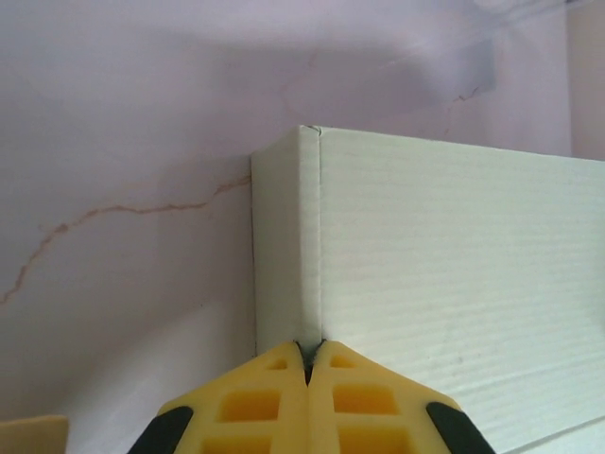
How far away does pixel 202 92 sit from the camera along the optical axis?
0.11m

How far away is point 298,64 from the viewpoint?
0.456 ft

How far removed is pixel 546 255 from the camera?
0.466 ft

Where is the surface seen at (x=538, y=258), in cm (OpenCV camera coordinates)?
(8.9, 1.2, 14.0)

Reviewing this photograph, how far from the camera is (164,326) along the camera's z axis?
10.0 cm

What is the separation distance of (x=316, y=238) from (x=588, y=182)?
0.13 m

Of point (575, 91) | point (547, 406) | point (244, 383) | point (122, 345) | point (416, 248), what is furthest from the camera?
point (575, 91)

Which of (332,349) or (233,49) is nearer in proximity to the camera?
(332,349)

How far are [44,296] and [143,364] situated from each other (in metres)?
0.03

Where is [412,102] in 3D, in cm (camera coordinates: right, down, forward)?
(6.0, -6.8, 20.3)

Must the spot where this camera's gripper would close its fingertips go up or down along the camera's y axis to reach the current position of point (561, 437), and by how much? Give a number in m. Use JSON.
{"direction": "down", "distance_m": 0.052}

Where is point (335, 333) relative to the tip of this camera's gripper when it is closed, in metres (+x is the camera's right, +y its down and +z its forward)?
(0.007, -0.006, 0.005)

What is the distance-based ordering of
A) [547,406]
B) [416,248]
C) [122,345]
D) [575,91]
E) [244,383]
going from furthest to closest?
[575,91] → [547,406] → [416,248] → [122,345] → [244,383]

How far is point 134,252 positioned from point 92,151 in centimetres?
2.6

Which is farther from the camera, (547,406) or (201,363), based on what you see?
(547,406)

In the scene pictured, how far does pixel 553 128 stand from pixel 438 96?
1.177 ft

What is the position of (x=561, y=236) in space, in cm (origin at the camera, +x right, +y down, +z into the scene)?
(10.3, 0.4, 14.6)

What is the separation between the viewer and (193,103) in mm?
107

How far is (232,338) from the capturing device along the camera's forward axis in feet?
0.38

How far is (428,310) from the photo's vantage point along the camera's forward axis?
116 millimetres

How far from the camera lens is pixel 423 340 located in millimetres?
114

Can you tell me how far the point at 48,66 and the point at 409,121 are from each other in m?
0.17

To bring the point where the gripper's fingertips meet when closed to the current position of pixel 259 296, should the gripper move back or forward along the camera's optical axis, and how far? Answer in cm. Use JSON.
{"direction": "forward", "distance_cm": 2.4}

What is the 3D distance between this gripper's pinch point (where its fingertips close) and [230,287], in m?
0.04

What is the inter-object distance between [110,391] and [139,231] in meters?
0.04

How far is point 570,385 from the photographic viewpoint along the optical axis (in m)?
0.15

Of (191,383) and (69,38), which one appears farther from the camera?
(191,383)
